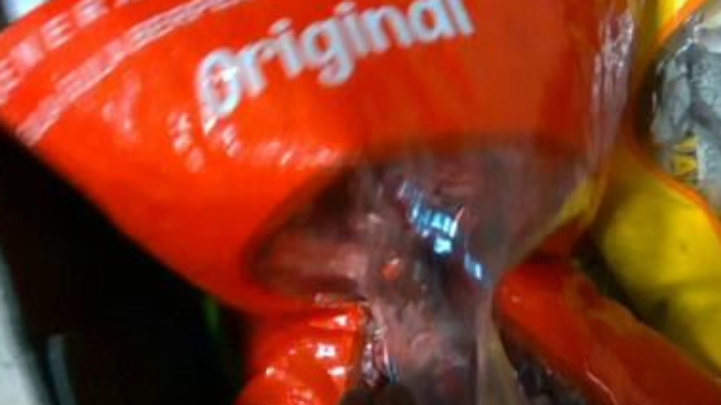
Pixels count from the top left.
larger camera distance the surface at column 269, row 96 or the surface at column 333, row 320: The surface at column 333, row 320.
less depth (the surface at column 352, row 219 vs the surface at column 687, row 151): The surface at column 352, row 219.
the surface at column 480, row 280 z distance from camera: 8 cm.
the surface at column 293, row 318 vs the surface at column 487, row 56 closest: The surface at column 487, row 56.
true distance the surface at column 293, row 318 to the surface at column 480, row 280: 3 cm.
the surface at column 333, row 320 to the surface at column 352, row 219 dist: 3 cm.
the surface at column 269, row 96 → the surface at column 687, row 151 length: 7 cm.
